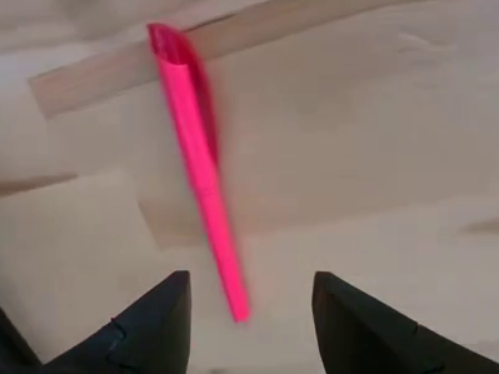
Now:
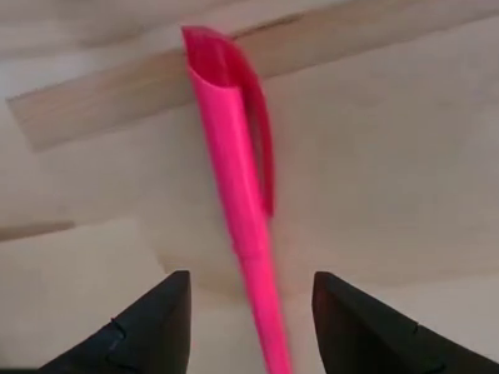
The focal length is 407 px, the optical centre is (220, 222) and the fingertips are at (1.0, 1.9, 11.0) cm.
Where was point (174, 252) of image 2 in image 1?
[150, 196]
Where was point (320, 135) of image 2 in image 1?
[250, 102]
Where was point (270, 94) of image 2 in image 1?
[211, 72]
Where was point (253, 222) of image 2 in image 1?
[207, 172]
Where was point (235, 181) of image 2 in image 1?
[191, 142]
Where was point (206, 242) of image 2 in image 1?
[174, 188]
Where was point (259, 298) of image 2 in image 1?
[214, 231]
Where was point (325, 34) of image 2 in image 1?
[246, 28]
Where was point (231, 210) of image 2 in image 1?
[190, 164]
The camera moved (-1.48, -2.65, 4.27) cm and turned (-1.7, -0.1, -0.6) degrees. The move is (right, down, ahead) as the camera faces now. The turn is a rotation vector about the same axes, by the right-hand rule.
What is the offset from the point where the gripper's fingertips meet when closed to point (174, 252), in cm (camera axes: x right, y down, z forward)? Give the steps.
Same point in image 1: (150, 196)
Lens distortion: small
Corrected for the turn = (150, 196) rotated by (1.7, 0.1, 0.6) degrees = (151, 183)
Disparity in y = 183 − 252 = -69 px
Pixels from centre = 183 − 222 = -39 px
Depth = (focal length × move down − pixels from centre × move ahead) / disparity = (407 × (-2.65) − (-39) × 4.27) / (-69) = (-1078.55 − (-166.53)) / (-69) = -912.02 / (-69) = 13.2 cm
Right of the camera = (x − centre x) × depth / focal length = (174 − 220) × 13.2 / 407 = -1.5 cm
Down from the camera = (y − centre y) × depth / focal length = (252 − 222) × 13.2 / 407 = 1.0 cm
From the fingertips = (right, down, depth) − fingertips = (-1.5, 1.0, 13.2) − (1.0, 1.9, 11.0) = (-2.5, -0.9, 2.2) cm
Would the fingertips close on that exact spot? no
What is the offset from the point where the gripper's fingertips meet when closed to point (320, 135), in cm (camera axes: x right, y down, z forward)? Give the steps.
Same point in image 1: (250, 102)
Lens distortion: small
Corrected for the turn = (250, 102) rotated by (1.7, 0.1, 0.6) degrees = (252, 89)
Disparity in x = 252 − 320 = -68 px
Pixels from centre = 252 − 220 = 32 px
Depth = (focal length × move right − pixels from centre × move ahead) / disparity = (407 × (-1.48) − 32 × 4.27) / (-68) = (-602.36 − 136.64) / (-68) = -739 / (-68) = 10.9 cm
Right of the camera = (x − centre x) × depth / focal length = (320 − 220) × 10.9 / 407 = 2.7 cm
Down from the camera = (y − centre y) × depth / focal length = (135 − 222) × 10.9 / 407 = -2.3 cm
From the fingertips = (right, down, depth) − fingertips = (2.7, -2.3, 10.9) − (1.0, 1.9, 11.0) = (1.7, -4.2, -0.1) cm
Would the fingertips close on that exact spot? no
